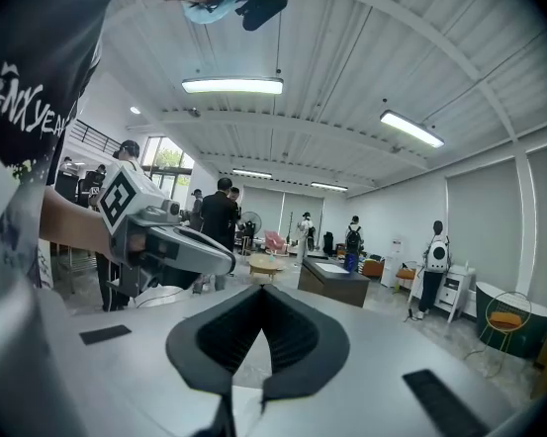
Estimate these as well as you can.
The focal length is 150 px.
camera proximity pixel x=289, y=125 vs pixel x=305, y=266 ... pixel x=305, y=266
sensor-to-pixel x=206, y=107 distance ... 6.7 feet
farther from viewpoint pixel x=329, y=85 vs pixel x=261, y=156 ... pixel x=261, y=156
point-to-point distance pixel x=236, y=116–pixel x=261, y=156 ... 6.2 feet
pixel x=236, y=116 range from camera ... 7.0 feet
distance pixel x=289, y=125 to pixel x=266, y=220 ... 12.2 feet
